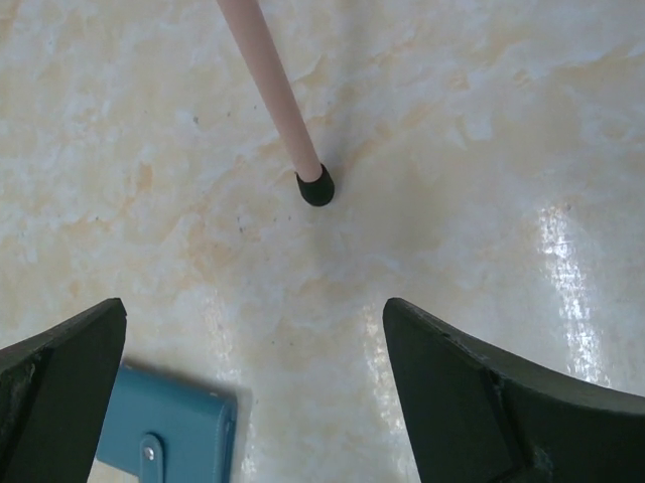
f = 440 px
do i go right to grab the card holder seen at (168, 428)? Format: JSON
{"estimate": false}
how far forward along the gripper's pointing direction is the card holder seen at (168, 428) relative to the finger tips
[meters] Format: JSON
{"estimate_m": 0.015}
